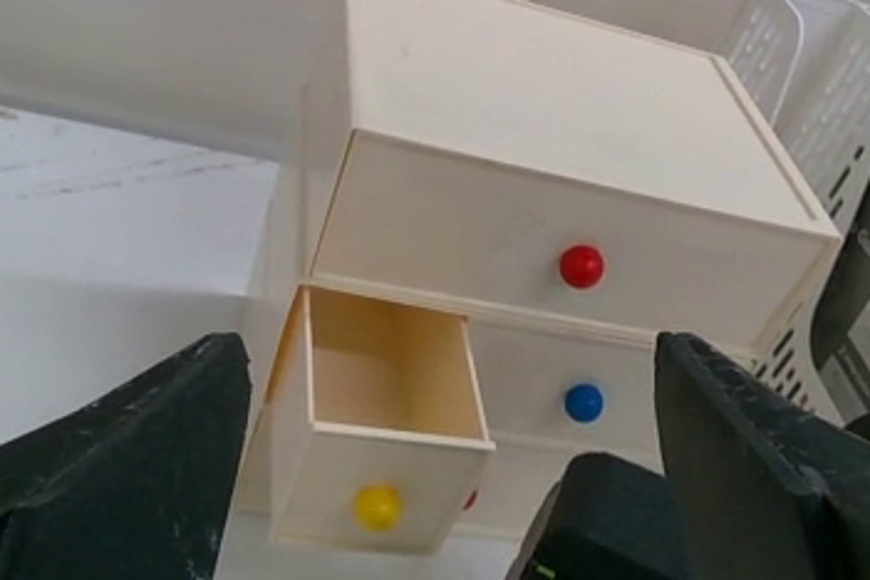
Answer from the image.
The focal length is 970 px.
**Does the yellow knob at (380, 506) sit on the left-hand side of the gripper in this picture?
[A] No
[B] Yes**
B

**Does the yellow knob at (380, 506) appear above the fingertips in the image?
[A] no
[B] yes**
A

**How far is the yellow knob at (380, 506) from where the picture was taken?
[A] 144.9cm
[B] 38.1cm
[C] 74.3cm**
B

